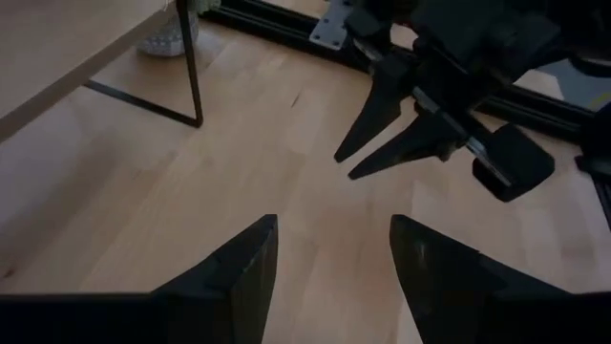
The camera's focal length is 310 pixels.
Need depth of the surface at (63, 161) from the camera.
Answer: 30.4 cm
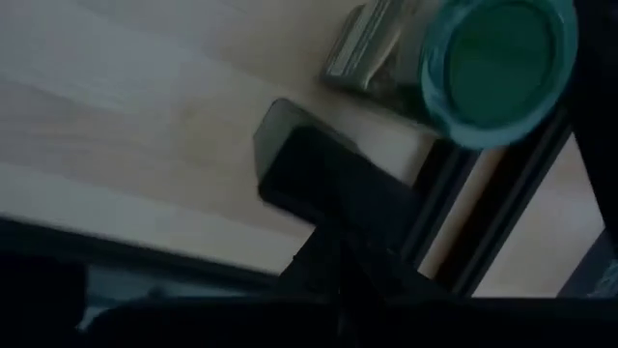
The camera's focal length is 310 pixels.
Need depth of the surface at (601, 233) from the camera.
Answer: 26.2 cm
